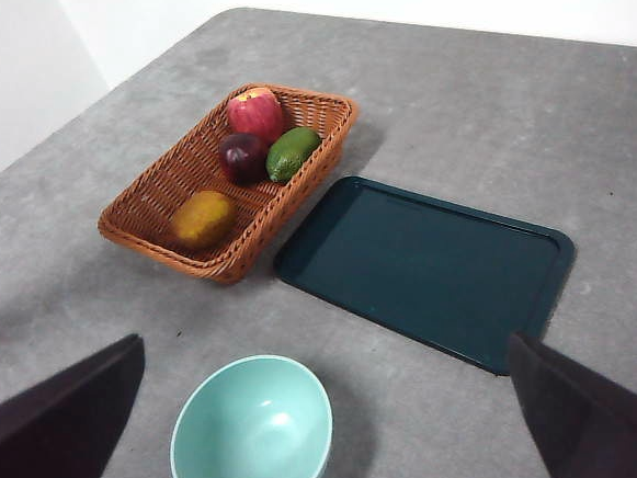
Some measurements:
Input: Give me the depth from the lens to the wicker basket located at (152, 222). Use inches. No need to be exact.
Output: 23 inches
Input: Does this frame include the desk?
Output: Yes
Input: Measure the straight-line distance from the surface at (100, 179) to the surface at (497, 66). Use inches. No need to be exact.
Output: 23 inches
